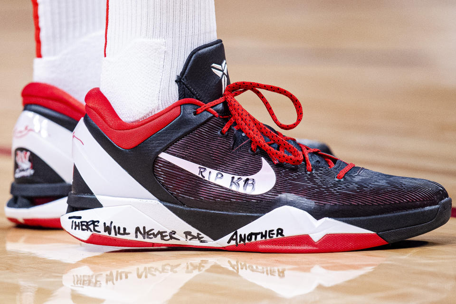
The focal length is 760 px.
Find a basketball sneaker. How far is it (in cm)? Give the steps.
Pixel: (232, 180)
Edge pixels: (75, 154), (448, 211)
Size in the image = sqrt((448 - 75)^2 + (211 - 154)^2) = 377 px
Physical size: about 31.4 cm
Depth = focal length * physical size / size in the image = 760 * 31.4 / 377 = 63.3 cm
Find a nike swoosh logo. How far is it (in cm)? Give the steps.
Pixel: (229, 179)
Edge pixels: (158, 155), (273, 185)
Size in the image = sqrt((273 - 158)^2 + (185 - 155)^2) = 119 px
Physical size: about 9.9 cm
Depth = focal length * physical size / size in the image = 760 * 9.9 / 119 = 63.2 cm
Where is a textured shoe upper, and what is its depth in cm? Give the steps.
Pixel: (232, 161)
Edge pixels: (87, 109), (434, 204)
Size in the image = sqrt((434 - 87)^2 + (204 - 109)^2) = 360 px
Physical size: about 29.9 cm
Depth = focal length * physical size / size in the image = 760 * 29.9 / 360 = 63.1 cm
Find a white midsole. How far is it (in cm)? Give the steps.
Pixel: (184, 233)
Edge pixels: (60, 219), (369, 231)
Size in the image = sqrt((369 - 60)^2 + (231 - 219)^2) = 309 px
Physical size: about 25.7 cm
Depth = focal length * physical size / size in the image = 760 * 25.7 / 309 = 63.2 cm
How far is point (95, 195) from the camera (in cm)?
63.9
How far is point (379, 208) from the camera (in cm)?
61.1
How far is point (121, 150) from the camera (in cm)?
63.1
